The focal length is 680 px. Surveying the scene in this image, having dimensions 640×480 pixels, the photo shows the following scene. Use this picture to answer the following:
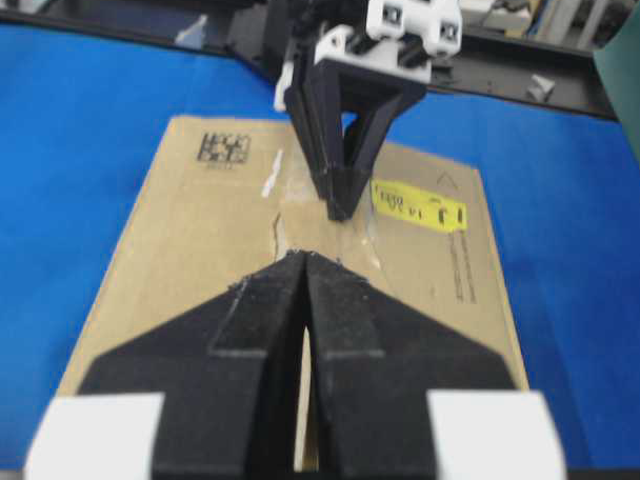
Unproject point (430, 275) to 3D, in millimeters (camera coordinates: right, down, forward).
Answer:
(59, 19, 369)

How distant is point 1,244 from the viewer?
0.483 meters

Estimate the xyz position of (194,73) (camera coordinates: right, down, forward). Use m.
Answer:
(-0.130, -0.173, 0.711)

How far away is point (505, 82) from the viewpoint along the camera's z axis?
84.4cm

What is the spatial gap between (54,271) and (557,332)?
37.1 cm

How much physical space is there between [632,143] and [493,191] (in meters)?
0.224

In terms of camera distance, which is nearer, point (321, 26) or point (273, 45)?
point (321, 26)

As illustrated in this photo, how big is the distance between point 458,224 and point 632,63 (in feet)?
1.780

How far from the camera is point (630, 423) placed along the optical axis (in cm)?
46.7

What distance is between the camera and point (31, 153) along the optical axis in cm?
56.5

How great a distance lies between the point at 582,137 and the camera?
759mm

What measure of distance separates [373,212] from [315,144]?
2.04 inches

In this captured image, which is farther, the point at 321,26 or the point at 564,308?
the point at 564,308

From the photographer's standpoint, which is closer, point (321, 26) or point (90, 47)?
point (321, 26)

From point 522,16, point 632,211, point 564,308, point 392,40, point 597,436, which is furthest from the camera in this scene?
point 522,16

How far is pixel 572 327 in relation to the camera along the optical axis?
1.727ft

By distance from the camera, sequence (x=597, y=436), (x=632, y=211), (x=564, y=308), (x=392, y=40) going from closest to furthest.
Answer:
(x=392, y=40)
(x=597, y=436)
(x=564, y=308)
(x=632, y=211)

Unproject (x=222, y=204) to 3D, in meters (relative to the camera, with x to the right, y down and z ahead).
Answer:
(-0.055, -0.020, 0.384)

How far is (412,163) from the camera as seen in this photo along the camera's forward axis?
0.438m

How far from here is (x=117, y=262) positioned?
341mm

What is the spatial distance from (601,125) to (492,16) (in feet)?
1.443

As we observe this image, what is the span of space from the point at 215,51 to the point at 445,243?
452mm

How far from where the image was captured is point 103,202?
53.5 centimetres
